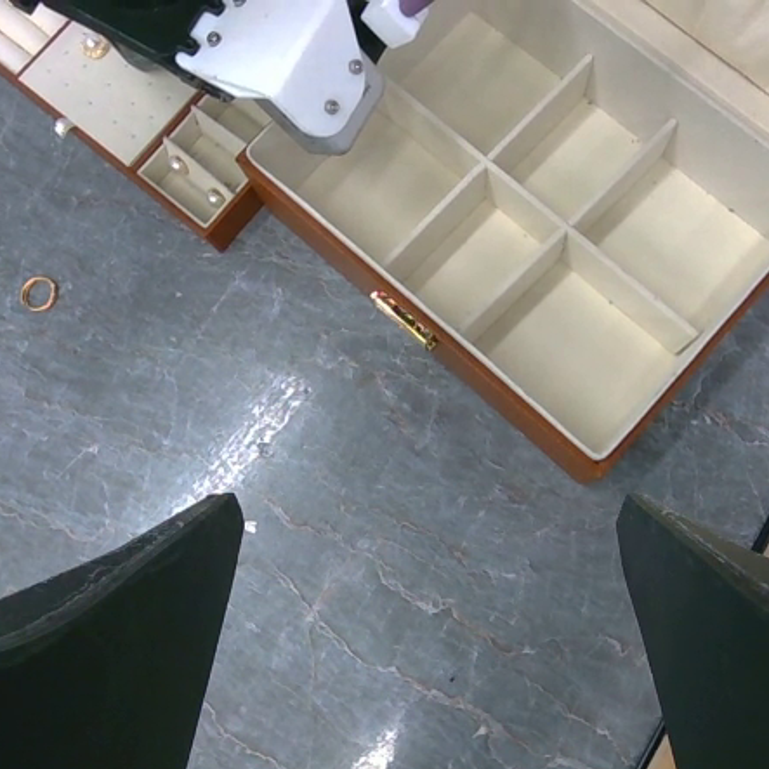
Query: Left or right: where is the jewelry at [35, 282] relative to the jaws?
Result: Left.
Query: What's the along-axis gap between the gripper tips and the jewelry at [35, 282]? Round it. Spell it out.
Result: Twenty-three centimetres.
